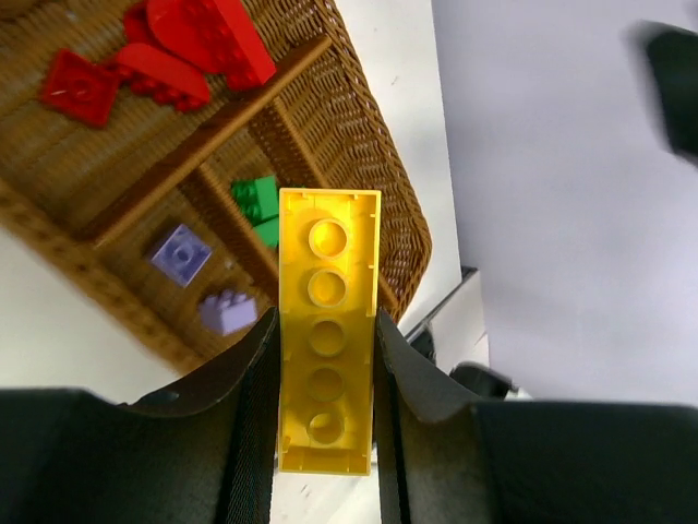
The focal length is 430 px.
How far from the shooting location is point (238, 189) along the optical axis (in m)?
0.344

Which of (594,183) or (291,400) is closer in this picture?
(291,400)

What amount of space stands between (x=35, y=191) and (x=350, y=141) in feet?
0.925

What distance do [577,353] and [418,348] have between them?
0.302 metres

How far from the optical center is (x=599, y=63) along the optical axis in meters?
0.533

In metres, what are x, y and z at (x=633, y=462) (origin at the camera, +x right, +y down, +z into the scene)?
(0.021, 0.015, 0.032)

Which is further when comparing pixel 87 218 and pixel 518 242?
pixel 518 242

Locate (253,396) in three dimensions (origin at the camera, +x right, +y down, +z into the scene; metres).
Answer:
(-0.020, 0.028, 0.091)

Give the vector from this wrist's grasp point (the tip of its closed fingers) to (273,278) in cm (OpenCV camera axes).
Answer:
(-5.4, -0.6, 19.5)

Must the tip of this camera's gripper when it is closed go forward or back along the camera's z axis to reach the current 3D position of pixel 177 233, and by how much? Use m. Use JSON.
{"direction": "forward", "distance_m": 0.148}

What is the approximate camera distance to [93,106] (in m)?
0.252

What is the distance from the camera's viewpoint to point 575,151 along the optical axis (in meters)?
0.589

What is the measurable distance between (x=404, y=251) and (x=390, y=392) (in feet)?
1.418

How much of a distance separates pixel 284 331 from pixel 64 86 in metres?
0.211

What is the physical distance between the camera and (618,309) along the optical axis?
641mm

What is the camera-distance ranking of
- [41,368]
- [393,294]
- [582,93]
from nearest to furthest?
[41,368]
[393,294]
[582,93]

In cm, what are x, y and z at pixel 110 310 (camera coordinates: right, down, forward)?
(-13.5, 2.6, 24.1)

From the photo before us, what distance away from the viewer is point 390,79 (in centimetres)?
52.8

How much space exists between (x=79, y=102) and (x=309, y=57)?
17.1cm

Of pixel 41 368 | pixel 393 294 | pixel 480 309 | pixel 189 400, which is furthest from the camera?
pixel 480 309

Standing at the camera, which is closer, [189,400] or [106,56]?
[189,400]

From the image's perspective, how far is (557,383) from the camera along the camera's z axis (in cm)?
76.1

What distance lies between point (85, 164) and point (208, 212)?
0.084 metres

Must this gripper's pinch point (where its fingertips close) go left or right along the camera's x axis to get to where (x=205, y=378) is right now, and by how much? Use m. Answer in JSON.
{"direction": "left", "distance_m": 0.023}

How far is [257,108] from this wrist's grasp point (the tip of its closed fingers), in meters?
0.209

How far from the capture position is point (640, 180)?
0.556 meters

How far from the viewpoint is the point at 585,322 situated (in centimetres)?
68.3
